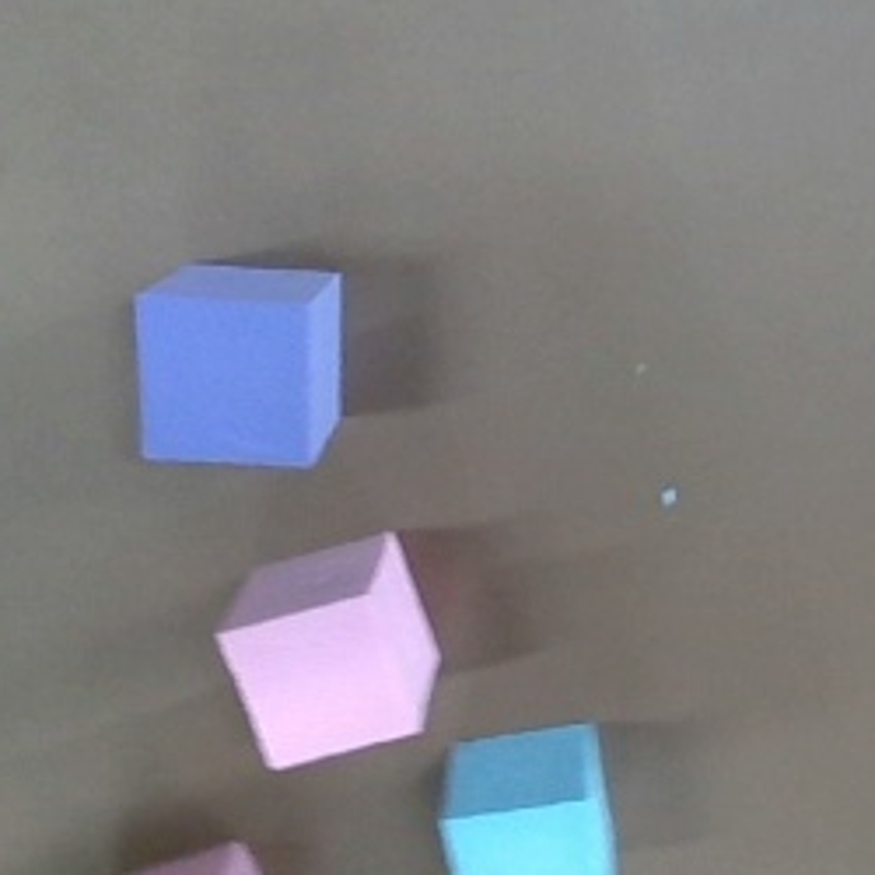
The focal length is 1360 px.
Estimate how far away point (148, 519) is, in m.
0.548
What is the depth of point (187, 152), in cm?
50.4
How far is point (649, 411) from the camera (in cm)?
54.0
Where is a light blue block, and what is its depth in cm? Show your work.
Position in the image: (530, 803)
Edges: (447, 847), (610, 822)
Apparent span = sqrt((610 - 447)**2 + (847 - 822)**2) = 165 px
True span ~ 6.5 cm
Depth = focal length * true span / apparent span = 1360 * 6.5 / 165 = 53.6 cm
